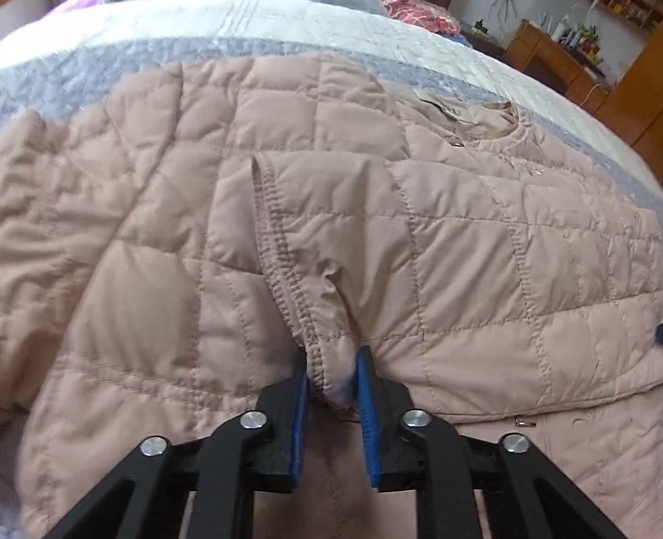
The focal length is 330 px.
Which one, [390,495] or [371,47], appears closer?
[390,495]

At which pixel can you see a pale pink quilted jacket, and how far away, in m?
(386, 240), 0.145 m

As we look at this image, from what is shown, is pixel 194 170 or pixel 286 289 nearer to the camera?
pixel 286 289

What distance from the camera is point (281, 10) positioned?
12.10 inches

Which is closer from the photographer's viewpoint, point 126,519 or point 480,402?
point 126,519

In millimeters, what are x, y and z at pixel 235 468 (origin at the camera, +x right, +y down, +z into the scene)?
(-21, 43, 60)

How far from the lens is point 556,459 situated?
0.126 meters

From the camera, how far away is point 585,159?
0.303 m

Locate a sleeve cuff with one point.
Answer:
(326, 367)

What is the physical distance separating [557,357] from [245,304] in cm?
16.0

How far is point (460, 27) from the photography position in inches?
67.84

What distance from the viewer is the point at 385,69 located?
0.870 feet

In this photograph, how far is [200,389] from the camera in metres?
0.111

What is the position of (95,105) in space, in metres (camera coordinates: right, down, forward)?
(-0.166, -0.116, 0.167)

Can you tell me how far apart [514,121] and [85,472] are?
41.3 centimetres

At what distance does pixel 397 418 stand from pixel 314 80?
0.235 meters

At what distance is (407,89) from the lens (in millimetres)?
252

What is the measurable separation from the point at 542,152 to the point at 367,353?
0.290 meters

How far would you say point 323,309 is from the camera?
0.124 metres
